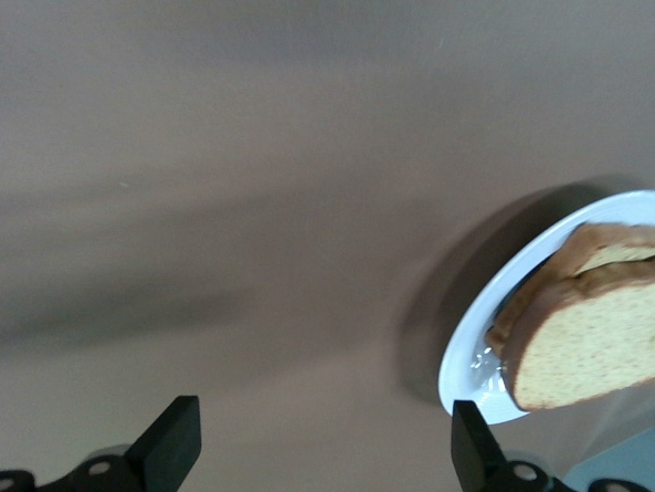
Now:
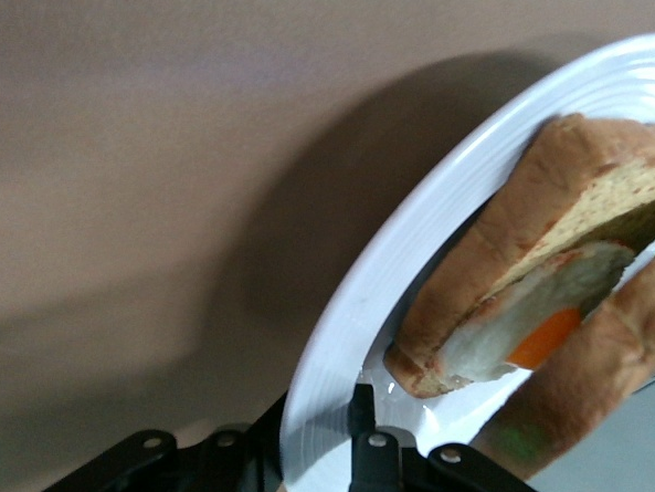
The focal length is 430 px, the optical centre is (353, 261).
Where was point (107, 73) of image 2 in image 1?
[446, 201]
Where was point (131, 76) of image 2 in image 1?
[452, 202]
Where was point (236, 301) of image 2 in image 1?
[448, 290]
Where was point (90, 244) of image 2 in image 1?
[414, 259]
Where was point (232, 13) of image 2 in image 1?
[488, 181]
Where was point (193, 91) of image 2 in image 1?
[467, 206]
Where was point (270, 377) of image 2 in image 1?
[445, 334]
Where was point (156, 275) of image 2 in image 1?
[427, 274]
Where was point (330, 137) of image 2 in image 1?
[505, 223]
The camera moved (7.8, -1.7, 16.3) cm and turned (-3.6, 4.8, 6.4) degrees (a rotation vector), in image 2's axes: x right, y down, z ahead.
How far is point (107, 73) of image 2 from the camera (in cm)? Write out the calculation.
Match in image 1: (446, 201)
Lens distortion: small
Without the rotation = (446, 201) rotated by (3.6, -4.8, -6.4) degrees = (401, 166)
Parallax in x = 401 - 107 = 294 px
Pixels from centre = 401 - 353 = 48 px
Depth = (focal length * move right - pixels from centre * move ahead) / parallax = (430 * 7.8 - 48 * 16.3) / 294 = (3354 - 782.4) / 294 = 2571.6 / 294 = 8.7 cm
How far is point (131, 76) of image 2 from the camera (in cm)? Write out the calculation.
Match in image 1: (452, 202)
Lens distortion: small
Without the rotation = (452, 202) rotated by (3.6, -4.8, -6.4) degrees = (407, 167)
Parallax in x = 407 - 131 = 276 px
Pixels from centre = 407 - 353 = 54 px
Depth = (focal length * move right - pixels from centre * move ahead) / parallax = (430 * 7.8 - 54 * 16.3) / 276 = (3354 - 880.2) / 276 = 2473.8 / 276 = 9.0 cm
